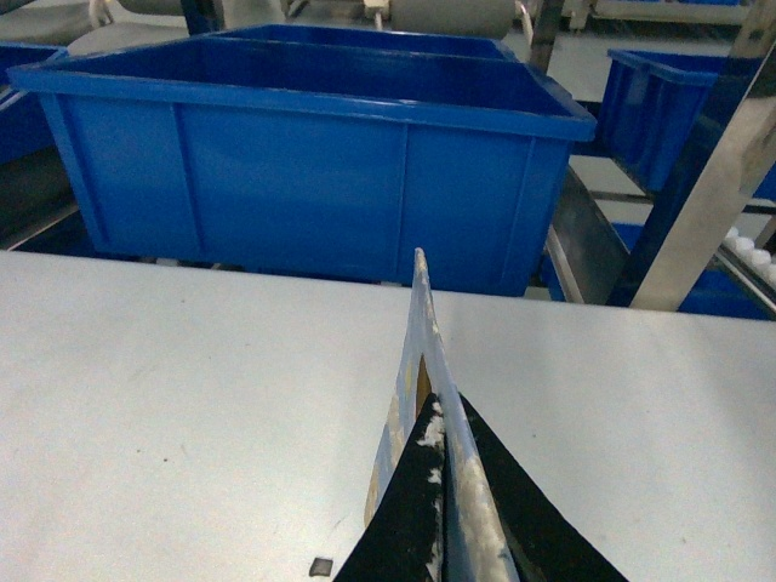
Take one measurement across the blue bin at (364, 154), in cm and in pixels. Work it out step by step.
Actual size ≈ 43.6 cm
Edges: (49, 124), (564, 174)
Size in the image = sqrt((564 - 49)^2 + (174 - 124)^2) = 517 px
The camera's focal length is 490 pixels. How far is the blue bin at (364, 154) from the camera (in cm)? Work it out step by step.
Distance from the camera = focal length * actual size / size in the image = 490 * 43.6 / 517 = 41.3 cm
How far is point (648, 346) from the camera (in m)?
0.36
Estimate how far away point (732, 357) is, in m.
0.35
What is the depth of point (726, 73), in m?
0.29
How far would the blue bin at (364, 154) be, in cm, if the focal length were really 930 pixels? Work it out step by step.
Distance from the camera = focal length * actual size / size in the image = 930 * 43.6 / 517 = 78.4 cm
